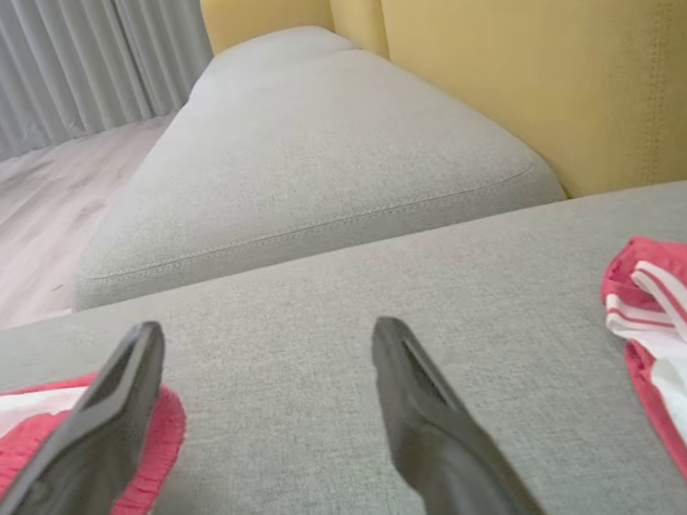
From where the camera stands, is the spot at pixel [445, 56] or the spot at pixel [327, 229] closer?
the spot at pixel [327, 229]

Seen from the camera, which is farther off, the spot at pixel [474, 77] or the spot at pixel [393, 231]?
the spot at pixel [474, 77]

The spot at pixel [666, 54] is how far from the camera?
approx. 0.462 m

